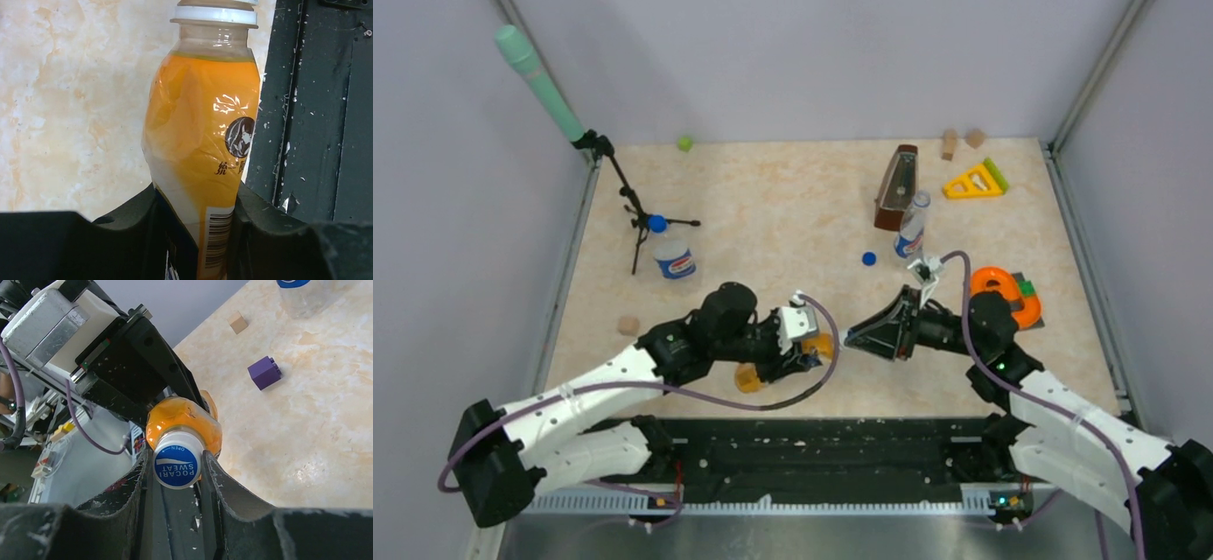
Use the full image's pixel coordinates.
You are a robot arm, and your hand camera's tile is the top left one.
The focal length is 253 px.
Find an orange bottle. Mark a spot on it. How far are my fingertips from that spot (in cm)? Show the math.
Where the fingertips would meet: pixel (197, 172), depth ≈ 14.9 cm
Orange bottle: pixel (202, 129), depth ≈ 7.7 cm
Ahead = object depth − fingertip depth = 7.7 − 14.9 = -7.2 cm
Right of the fingertips ≈ 0.2 cm
Down from the fingertips ≈ -2.3 cm
Total distance = √(ahead² + right² + down²) = √((-7.2)² + 0.2² + (-2.3)²) = 7.6 cm
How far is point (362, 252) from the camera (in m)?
0.031
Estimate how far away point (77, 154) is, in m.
0.281
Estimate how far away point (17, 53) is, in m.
0.295
